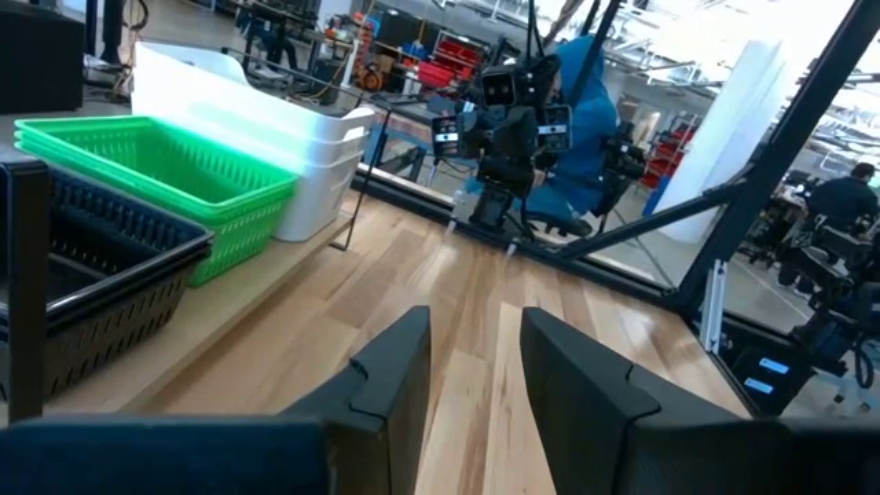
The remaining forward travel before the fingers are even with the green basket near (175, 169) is 0.296 m.
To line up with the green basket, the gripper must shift left.
